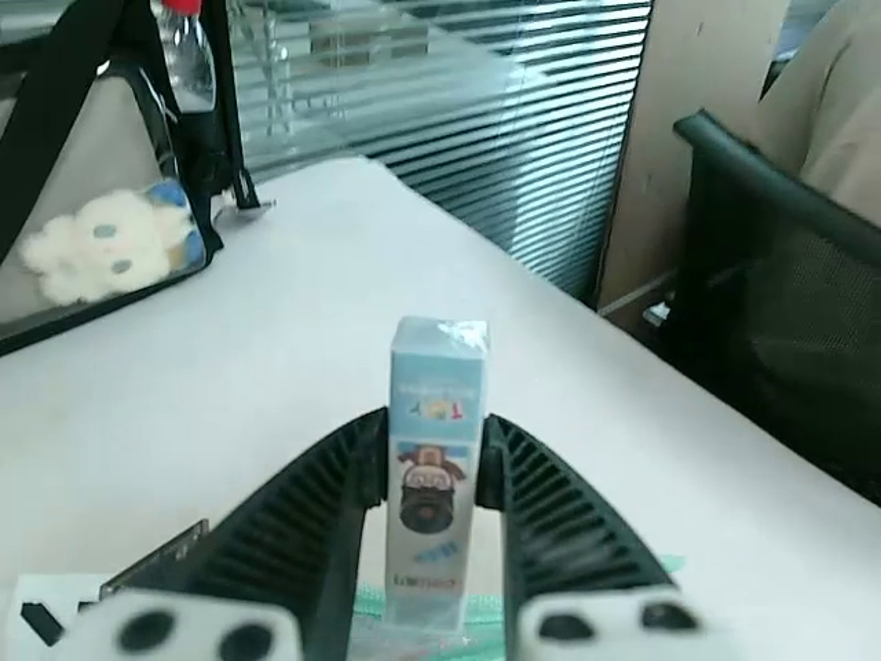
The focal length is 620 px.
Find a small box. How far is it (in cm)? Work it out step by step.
Position in the image: (437, 372)
Edges: (388, 470), (476, 476)
Size in pixels = sqrt((476 - 388)^2 + (476 - 470)^2) = 88 px
Physical size ≈ 1.8 cm
Depth = focal length * physical size / size in pixels = 620 * 1.8 / 88 = 12.7 cm
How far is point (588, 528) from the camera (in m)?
0.096
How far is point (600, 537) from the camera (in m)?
0.094
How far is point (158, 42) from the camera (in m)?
0.519
